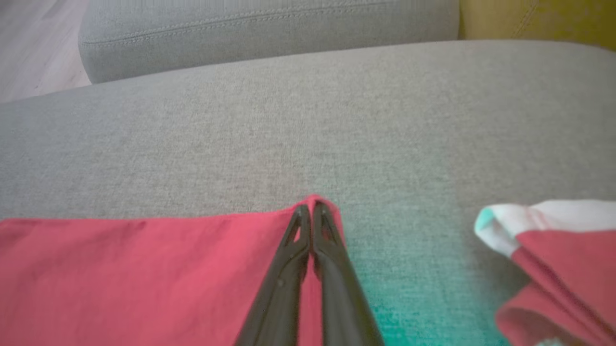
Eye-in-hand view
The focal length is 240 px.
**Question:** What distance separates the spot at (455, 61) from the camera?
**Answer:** That's 0.170 m.

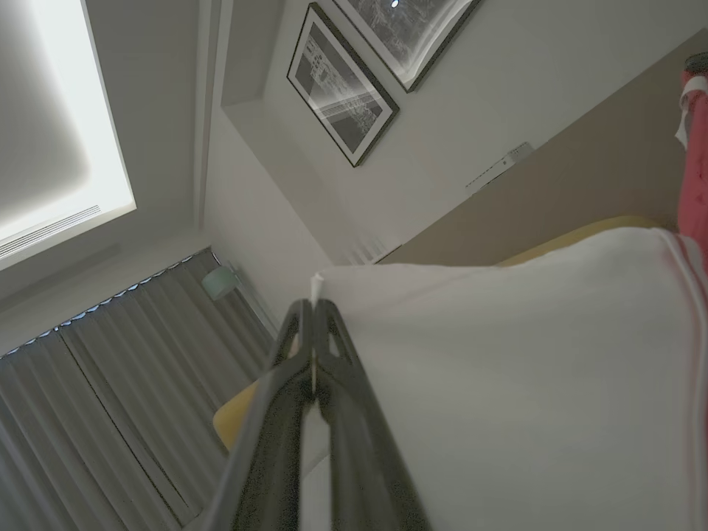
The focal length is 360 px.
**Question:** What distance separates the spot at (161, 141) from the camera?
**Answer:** That's 2.295 m.

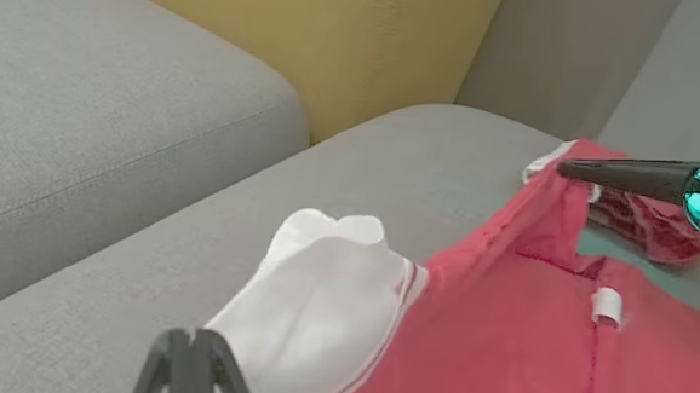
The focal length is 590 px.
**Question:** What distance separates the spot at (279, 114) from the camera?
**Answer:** That's 0.717 m.

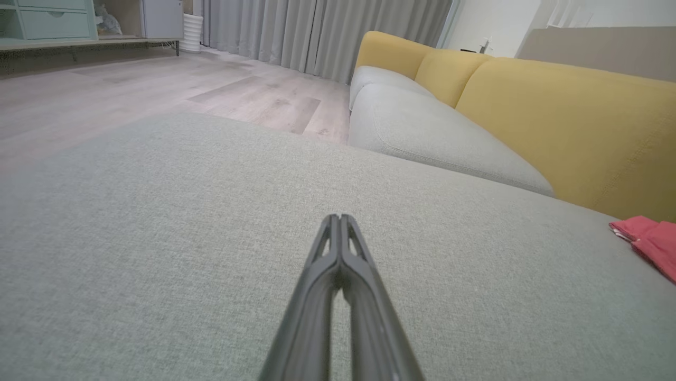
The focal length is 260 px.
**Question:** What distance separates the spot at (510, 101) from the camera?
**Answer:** That's 1.056 m.

